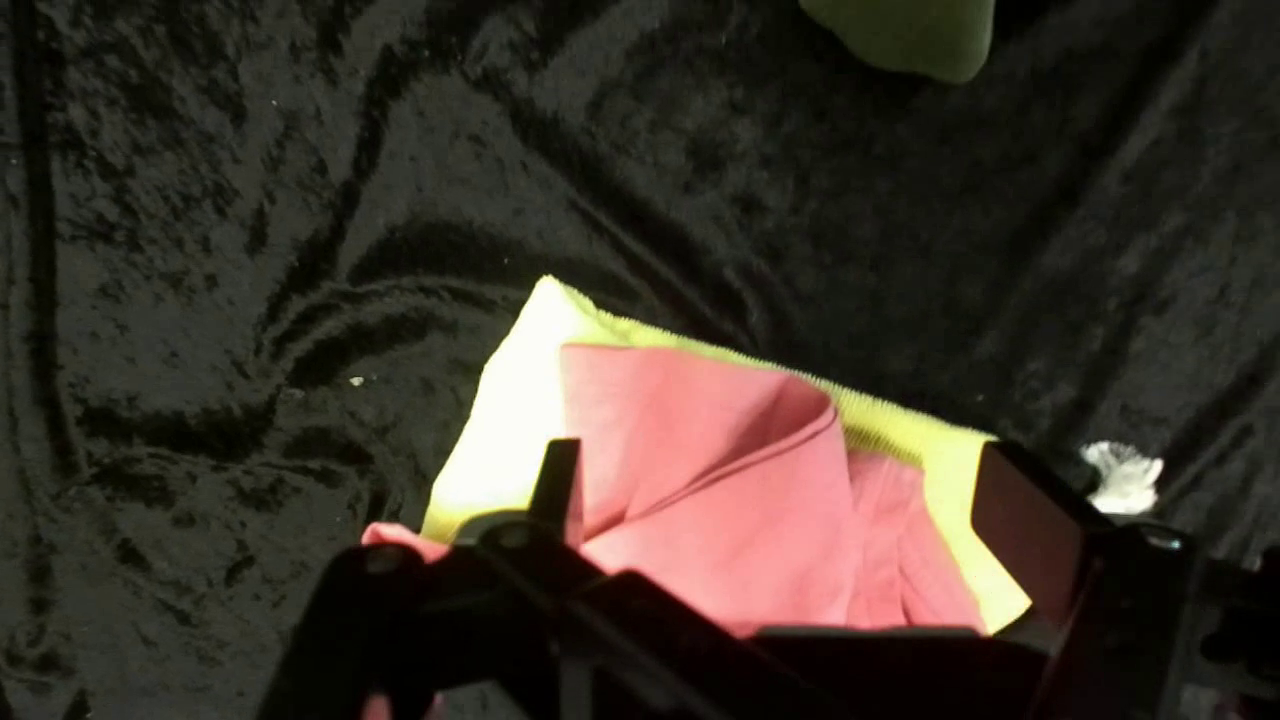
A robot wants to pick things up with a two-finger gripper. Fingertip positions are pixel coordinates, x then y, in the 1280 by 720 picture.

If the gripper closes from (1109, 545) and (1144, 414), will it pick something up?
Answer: Yes

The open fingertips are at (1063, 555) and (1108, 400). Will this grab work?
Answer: No

